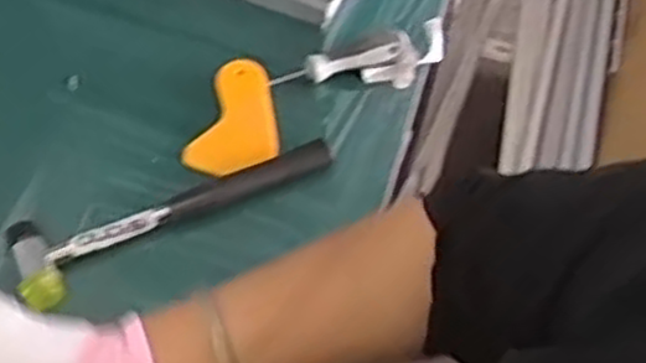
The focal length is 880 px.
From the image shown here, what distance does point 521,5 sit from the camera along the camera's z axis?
101.3cm

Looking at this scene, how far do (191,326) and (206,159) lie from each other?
199 millimetres

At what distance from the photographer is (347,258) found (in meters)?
0.497

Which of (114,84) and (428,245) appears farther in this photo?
(114,84)

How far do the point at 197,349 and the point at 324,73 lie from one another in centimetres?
28.4

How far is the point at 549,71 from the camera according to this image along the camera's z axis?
3.173 ft

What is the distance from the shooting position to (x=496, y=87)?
3.169 feet

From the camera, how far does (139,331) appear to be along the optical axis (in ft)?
1.670

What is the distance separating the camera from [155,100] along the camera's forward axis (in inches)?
37.54

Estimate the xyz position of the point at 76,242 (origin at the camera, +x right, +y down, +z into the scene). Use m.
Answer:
(-0.173, 0.042, 0.614)

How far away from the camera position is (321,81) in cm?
70.8

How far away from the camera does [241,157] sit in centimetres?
67.5

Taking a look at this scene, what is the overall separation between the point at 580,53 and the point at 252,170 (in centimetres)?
46.7

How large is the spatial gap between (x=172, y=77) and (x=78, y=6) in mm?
121

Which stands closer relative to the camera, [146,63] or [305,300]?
[305,300]

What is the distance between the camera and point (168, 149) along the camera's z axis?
99.8cm

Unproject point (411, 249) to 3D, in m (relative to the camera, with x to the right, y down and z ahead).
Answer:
(0.048, 0.037, 0.488)

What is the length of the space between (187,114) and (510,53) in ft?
1.201

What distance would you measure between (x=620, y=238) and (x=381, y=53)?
1.405ft

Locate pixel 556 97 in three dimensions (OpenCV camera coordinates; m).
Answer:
(0.254, -0.092, 0.954)
